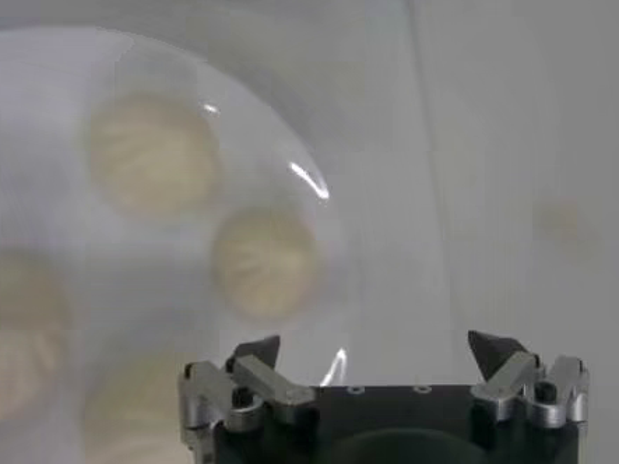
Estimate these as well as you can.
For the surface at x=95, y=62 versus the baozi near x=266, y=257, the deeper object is the baozi near x=266, y=257.
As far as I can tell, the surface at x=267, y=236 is 36 centimeters from the camera.
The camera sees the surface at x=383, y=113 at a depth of 50 centimeters.
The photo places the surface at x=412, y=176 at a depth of 51 centimeters.
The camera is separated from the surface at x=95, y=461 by 26 centimeters.
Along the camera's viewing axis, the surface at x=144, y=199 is 31 centimeters out.
